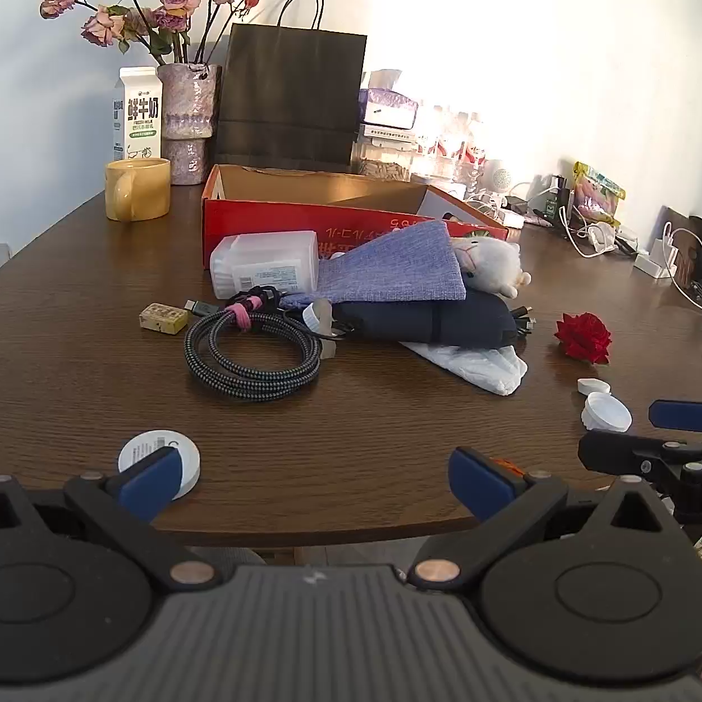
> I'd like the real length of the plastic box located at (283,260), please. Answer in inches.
Somewhere around 3.4in.
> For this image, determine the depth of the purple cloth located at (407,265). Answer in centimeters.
33.5cm or so.
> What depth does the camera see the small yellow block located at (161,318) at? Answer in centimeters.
Looks like 29.0cm.
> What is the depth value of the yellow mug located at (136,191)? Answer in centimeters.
It's 49.3cm away.
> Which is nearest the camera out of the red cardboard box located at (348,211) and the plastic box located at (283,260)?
the plastic box
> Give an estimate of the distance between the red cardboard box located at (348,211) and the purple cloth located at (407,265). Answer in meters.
About 0.093m.
